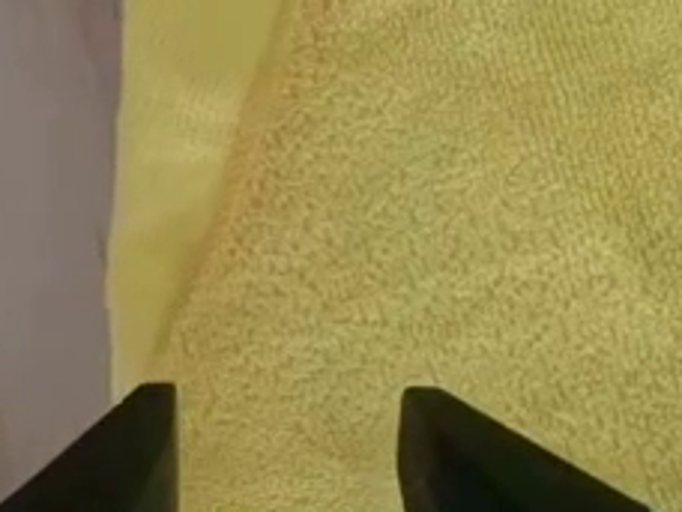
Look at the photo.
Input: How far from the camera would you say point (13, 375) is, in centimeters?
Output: About 22.7 cm
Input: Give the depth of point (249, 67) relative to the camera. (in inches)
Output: About 9.0 in
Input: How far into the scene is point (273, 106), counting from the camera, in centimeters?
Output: About 22.7 cm
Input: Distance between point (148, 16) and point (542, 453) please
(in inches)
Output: About 6.7 in
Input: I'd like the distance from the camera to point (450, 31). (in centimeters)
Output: About 22.6 cm
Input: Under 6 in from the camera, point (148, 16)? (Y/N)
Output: N
